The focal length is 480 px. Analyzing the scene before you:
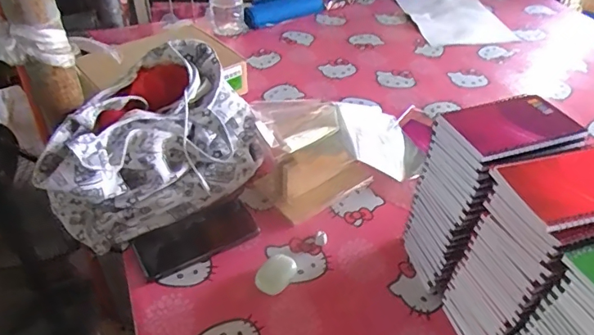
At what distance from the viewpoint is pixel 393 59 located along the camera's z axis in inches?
42.28

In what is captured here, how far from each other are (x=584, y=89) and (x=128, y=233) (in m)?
0.94

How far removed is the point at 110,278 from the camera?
1.46 metres

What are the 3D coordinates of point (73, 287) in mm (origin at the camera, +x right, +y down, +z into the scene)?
(-703, 378, 1509)

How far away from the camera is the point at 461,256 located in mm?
545

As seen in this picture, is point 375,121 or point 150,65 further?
point 375,121

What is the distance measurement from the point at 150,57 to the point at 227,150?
0.588 feet

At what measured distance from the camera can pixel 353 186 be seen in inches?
29.62

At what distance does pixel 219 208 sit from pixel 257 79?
34.7 cm

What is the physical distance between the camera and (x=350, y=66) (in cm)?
104.8

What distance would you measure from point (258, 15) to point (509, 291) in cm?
92.0

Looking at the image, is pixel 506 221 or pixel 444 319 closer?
pixel 506 221

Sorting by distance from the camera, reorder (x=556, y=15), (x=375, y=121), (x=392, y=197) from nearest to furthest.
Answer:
(x=392, y=197) < (x=375, y=121) < (x=556, y=15)

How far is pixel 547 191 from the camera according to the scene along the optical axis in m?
0.44

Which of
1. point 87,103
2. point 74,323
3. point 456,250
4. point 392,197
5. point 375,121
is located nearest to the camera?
point 456,250

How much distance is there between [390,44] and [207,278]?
74.0cm

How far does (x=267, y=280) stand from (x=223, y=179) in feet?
0.61

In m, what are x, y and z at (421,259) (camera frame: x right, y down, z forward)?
(0.164, 0.121, 0.636)

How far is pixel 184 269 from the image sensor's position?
0.63 metres

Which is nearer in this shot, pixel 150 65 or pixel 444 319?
pixel 444 319

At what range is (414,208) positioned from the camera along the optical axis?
2.053 feet

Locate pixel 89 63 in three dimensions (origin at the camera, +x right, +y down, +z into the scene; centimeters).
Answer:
(-39.7, -19.8, 92.7)

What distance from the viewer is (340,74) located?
103.0 cm
